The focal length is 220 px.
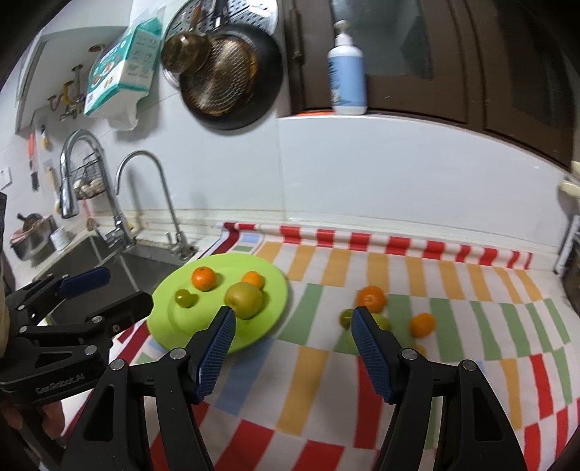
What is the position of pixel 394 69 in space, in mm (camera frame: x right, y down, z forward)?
(197, -348, 293)

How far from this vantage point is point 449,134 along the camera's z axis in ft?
0.89

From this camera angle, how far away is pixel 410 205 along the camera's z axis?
36.4 cm

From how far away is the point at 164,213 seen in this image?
562mm

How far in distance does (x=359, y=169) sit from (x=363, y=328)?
12.92 inches

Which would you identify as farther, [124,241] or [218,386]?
[124,241]

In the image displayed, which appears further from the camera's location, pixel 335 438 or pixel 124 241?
pixel 124 241

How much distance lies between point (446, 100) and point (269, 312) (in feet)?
1.63

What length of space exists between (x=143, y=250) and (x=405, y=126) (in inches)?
26.89

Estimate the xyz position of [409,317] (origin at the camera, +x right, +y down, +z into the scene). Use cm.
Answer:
(16.2, 9.5, 27.0)

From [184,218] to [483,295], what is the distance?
2.250 feet

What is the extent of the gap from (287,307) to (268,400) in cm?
14.2

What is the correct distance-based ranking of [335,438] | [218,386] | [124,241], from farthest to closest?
1. [124,241]
2. [218,386]
3. [335,438]

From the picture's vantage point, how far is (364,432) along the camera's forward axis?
153mm

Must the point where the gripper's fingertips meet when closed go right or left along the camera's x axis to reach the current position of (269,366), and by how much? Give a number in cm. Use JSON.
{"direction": "left", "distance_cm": 2.9}

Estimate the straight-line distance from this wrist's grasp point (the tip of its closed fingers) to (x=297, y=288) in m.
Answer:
0.22

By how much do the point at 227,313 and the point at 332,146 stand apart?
1.116 ft

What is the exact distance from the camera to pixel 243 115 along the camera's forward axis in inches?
13.38

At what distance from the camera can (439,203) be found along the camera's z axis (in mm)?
341

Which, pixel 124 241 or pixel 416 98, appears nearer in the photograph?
pixel 416 98

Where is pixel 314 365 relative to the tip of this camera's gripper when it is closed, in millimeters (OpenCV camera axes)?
(23, 96, 100)

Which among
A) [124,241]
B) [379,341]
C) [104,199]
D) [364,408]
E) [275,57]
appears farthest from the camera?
[104,199]

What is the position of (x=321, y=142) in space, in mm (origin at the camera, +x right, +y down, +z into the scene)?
(49, -185, 356)

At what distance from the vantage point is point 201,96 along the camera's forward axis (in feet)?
1.04

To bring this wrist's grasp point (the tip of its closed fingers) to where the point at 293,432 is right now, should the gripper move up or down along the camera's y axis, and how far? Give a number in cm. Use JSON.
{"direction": "down", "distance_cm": 14.0}

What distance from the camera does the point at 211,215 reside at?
1.684 ft

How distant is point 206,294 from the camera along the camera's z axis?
33.5 centimetres
